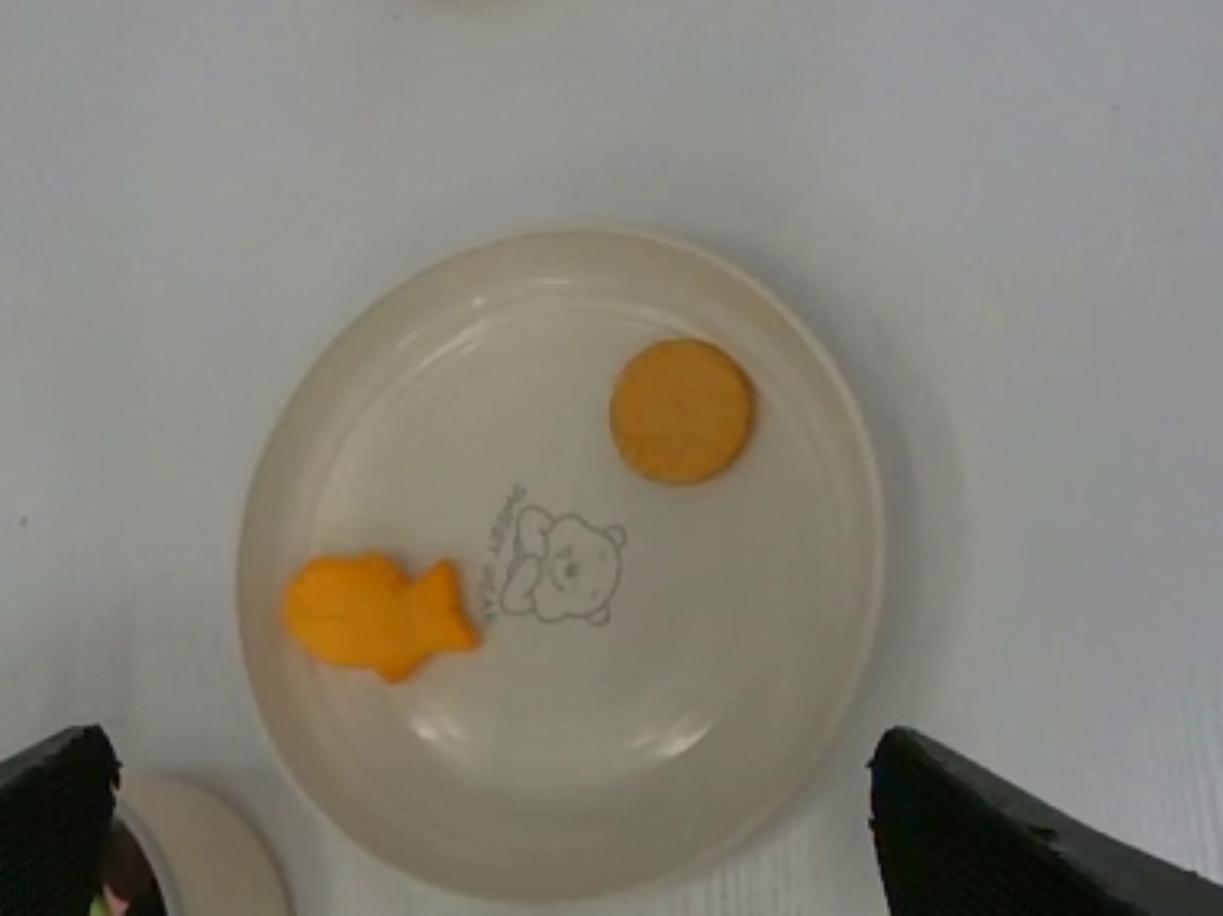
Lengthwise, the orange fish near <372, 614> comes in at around 2.4 inches.
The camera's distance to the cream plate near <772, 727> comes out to 13.6 inches.
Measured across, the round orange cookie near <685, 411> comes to 1.7 inches.
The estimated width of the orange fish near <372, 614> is 1.5 inches.
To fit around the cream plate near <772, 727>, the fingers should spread 7.8 inches.
